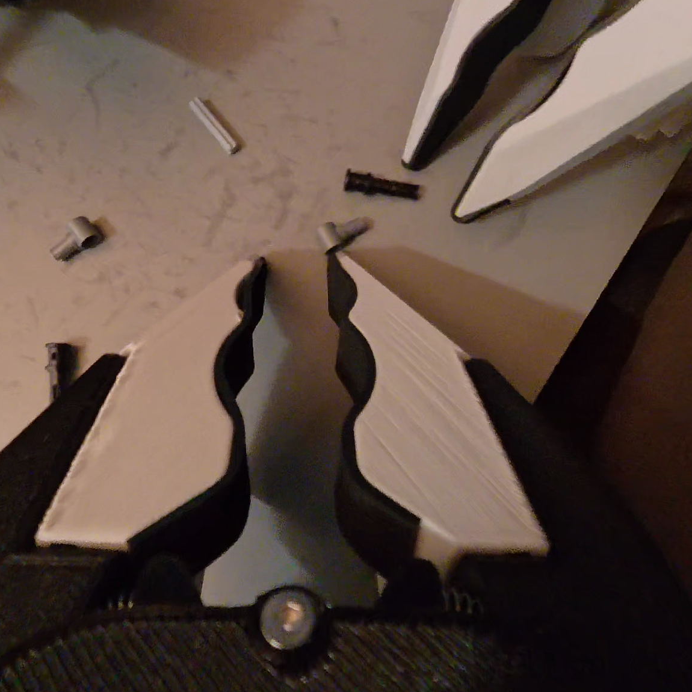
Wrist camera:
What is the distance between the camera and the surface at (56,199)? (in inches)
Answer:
5.9
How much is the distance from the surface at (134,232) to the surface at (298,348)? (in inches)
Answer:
2.6
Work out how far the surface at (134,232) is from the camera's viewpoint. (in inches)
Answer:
5.9
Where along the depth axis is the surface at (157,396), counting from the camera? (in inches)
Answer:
3.3
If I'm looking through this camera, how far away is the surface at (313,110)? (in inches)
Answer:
6.4
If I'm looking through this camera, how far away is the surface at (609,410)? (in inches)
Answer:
6.1
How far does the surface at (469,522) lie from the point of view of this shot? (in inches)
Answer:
2.8
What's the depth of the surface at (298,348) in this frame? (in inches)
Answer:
5.9
